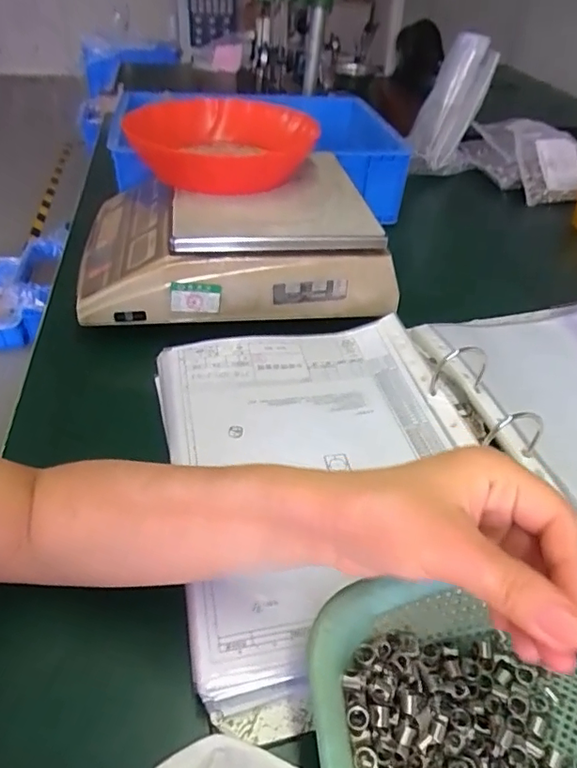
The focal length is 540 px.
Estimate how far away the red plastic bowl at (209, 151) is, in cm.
58.1
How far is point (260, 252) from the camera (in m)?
0.585
